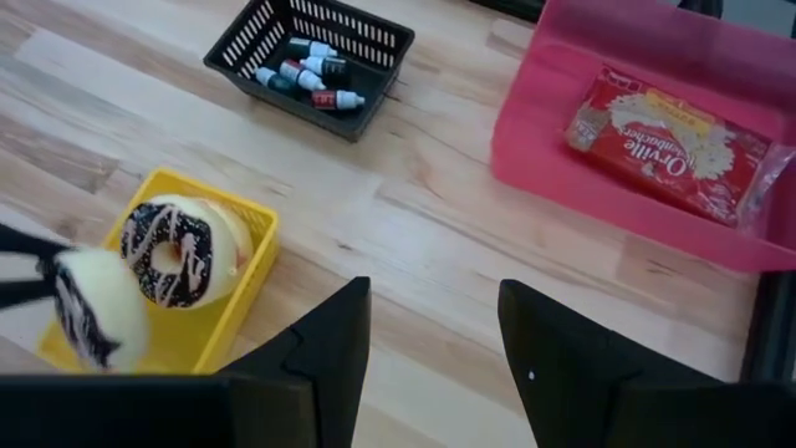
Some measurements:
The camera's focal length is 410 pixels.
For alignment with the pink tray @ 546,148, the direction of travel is right.
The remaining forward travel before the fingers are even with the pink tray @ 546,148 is 280 mm.
